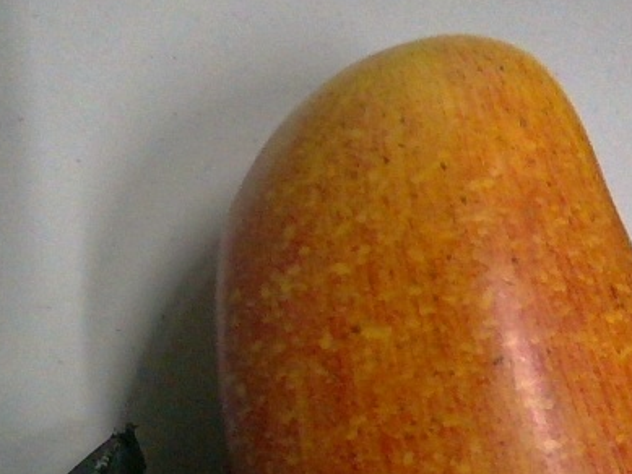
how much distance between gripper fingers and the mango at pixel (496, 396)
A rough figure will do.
Distance is 4 centimetres.
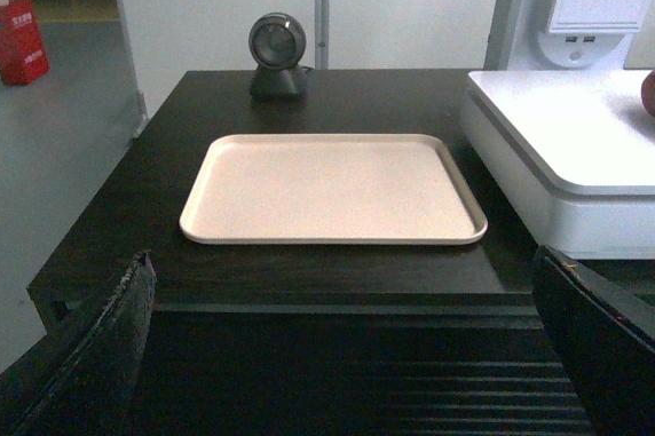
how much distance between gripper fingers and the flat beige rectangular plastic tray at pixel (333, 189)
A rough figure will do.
Distance is 42 centimetres.
